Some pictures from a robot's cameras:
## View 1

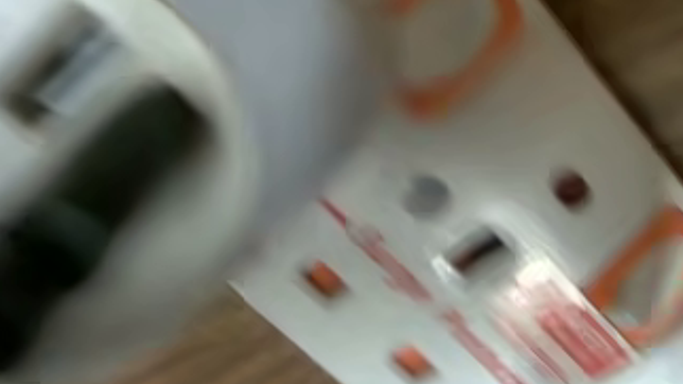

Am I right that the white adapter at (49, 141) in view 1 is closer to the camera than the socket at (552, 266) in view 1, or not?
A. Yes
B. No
A
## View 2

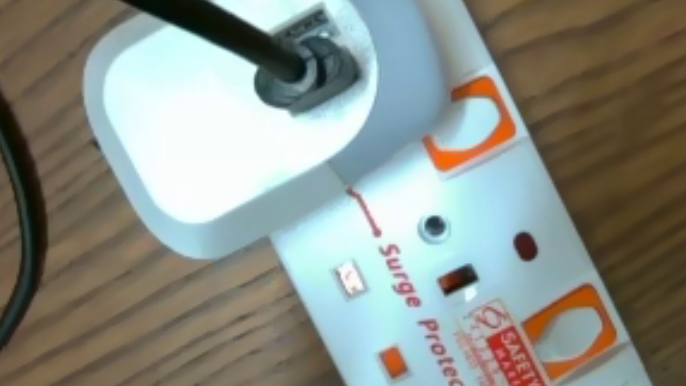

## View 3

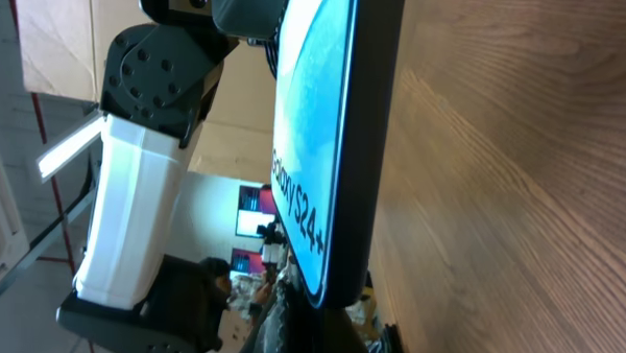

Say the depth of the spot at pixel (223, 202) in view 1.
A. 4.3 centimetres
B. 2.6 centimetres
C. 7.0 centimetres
C
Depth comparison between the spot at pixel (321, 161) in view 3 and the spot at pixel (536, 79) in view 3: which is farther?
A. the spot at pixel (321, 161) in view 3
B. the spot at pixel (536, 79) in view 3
B
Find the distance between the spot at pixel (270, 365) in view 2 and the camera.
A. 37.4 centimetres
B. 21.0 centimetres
B
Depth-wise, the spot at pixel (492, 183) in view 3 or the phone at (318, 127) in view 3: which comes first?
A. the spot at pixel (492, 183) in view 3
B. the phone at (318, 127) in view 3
B
